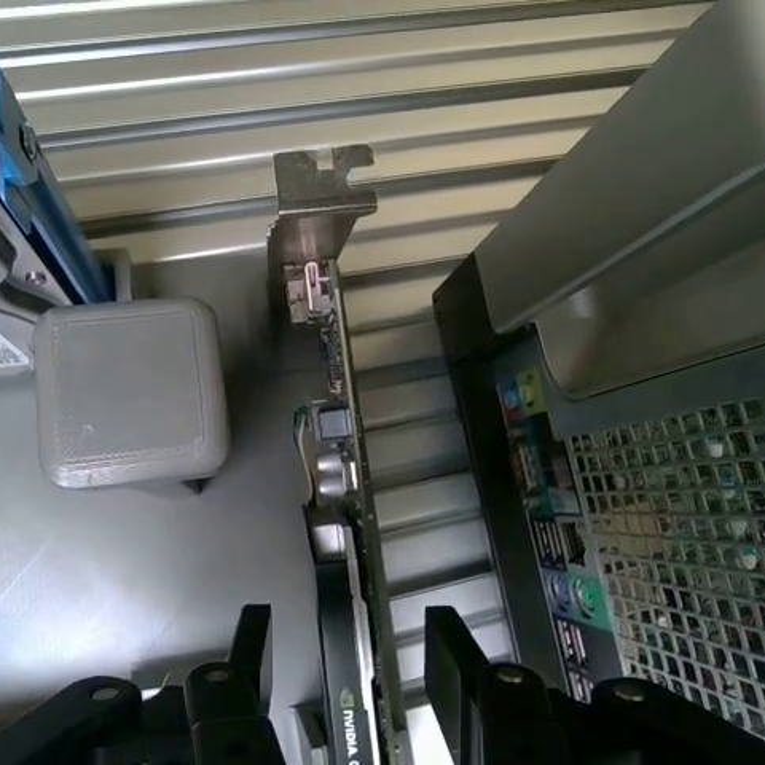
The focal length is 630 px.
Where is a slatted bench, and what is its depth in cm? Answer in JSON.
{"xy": [354, 96], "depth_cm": 27.6}
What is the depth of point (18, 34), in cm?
26.3
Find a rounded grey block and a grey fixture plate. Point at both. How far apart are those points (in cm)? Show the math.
Rounded grey block: pixel (129, 391), depth ≈ 9.6 cm
Grey fixture plate: pixel (161, 590), depth ≈ 22.2 cm
Offset across the image ≈ 7.5 cm
Depth offset = 22.2 − 9.6 = 12.6 cm
Total distance = √(offset across the image² + depth offset²) = √(7.5² + 12.6²) = 14.7 cm
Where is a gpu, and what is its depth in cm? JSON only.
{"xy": [345, 477], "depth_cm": 16.0}
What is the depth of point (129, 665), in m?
0.215
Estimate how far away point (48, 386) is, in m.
0.096
